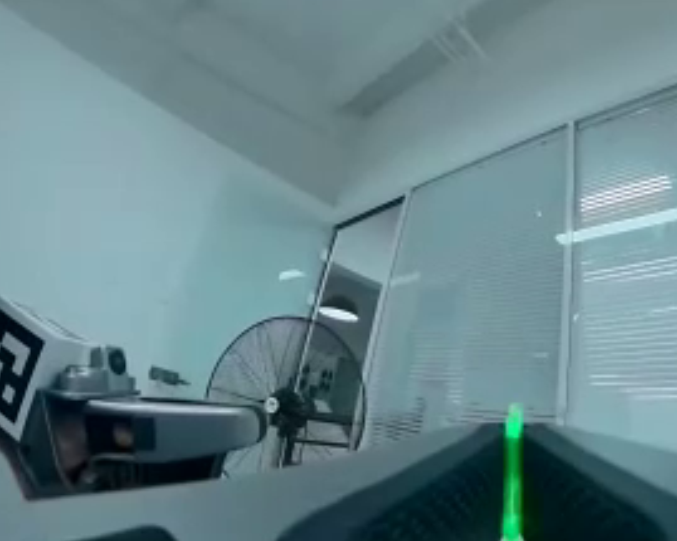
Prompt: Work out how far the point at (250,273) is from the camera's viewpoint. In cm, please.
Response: 253.8 centimeters

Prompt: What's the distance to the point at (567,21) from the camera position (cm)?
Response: 152.1 centimeters

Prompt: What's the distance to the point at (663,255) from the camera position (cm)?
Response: 83.4 centimeters

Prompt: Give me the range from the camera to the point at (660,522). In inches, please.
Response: 1.9 inches

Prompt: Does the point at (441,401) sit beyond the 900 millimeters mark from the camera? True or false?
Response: True

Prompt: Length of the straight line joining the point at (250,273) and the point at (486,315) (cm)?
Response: 161.3 centimeters

